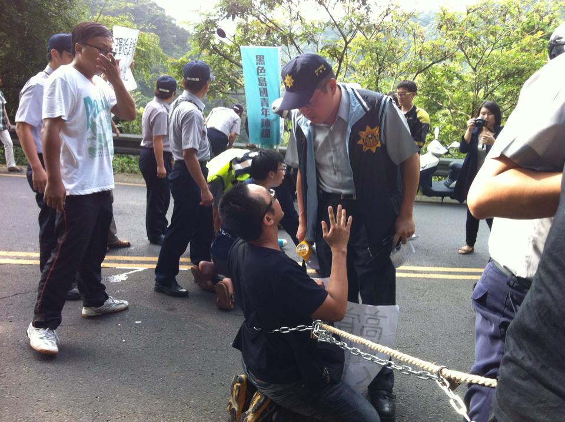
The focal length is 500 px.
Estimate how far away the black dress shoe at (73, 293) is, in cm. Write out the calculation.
Edge pixels: (73, 283), (73, 300)
True size across the line of sight ≈ 13.6 cm
Apparent size = 300 - 283 = 17 px
Distance from the camera = focal length × true size / apparent size = 500 × 13.6 / 17 = 400.0 cm
